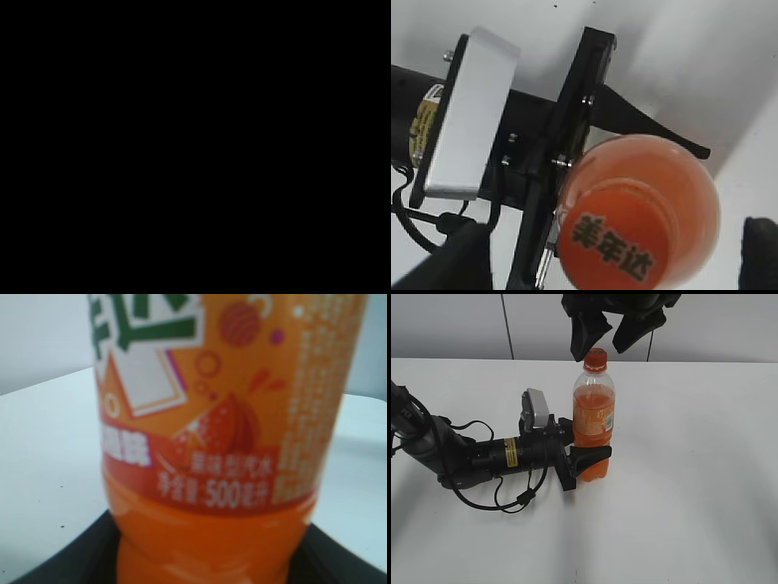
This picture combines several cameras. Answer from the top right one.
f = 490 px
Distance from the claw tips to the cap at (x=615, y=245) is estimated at 4 millimetres.
